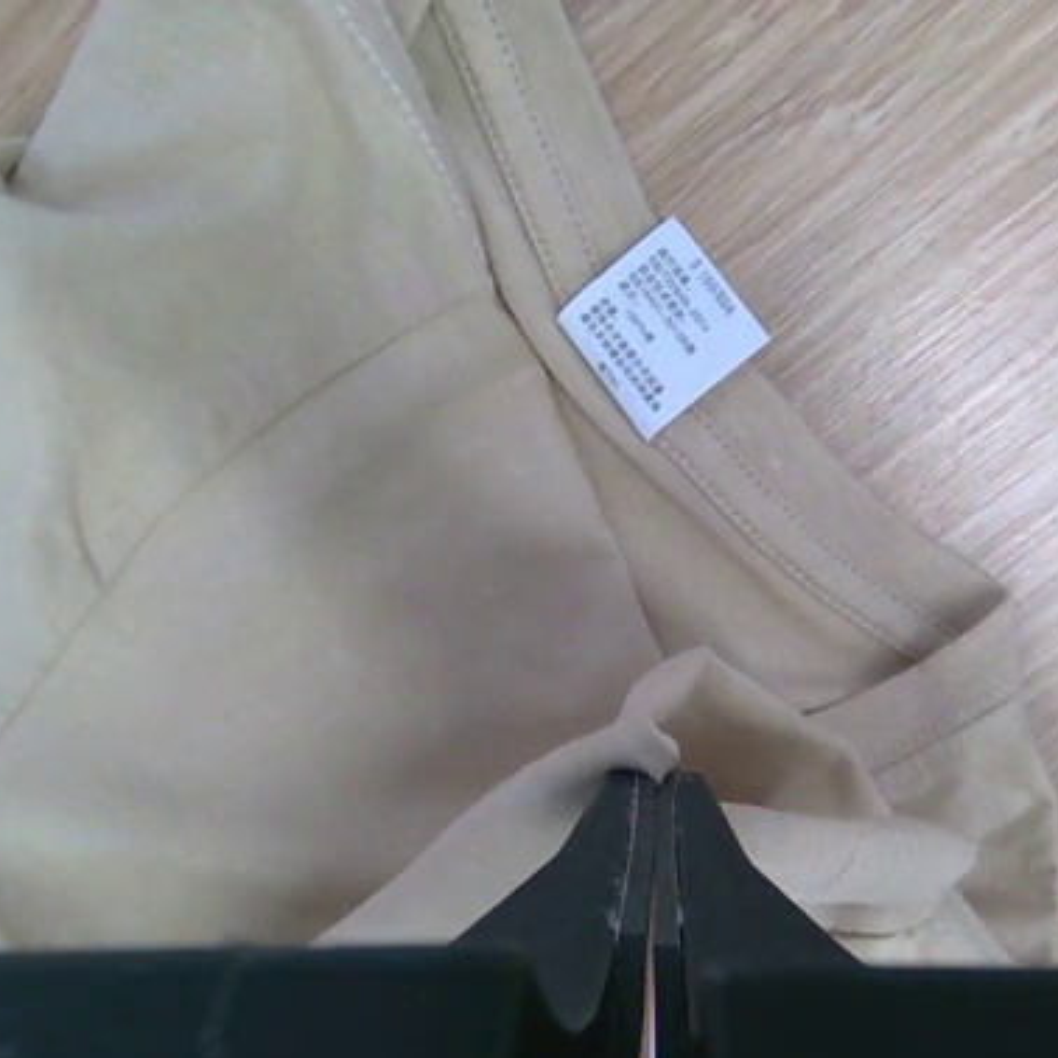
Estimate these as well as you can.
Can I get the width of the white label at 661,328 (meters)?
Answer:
0.030
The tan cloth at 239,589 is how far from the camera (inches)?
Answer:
9.1
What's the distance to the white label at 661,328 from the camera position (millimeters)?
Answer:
213
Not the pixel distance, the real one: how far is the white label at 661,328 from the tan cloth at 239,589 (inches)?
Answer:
4.1
